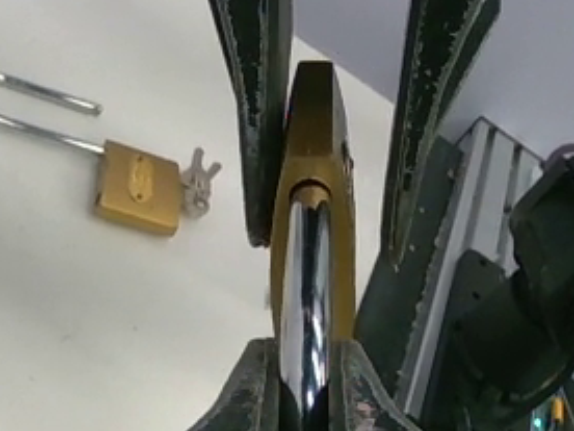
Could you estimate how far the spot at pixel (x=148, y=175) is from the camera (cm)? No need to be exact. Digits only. 47
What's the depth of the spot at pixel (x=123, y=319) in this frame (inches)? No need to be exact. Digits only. 16
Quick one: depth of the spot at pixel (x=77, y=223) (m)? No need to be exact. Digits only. 0.44
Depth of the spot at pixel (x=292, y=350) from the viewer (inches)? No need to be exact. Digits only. 5
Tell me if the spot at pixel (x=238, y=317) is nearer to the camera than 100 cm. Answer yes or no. yes
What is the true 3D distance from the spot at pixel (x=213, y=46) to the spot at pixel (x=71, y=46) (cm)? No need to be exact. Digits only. 12
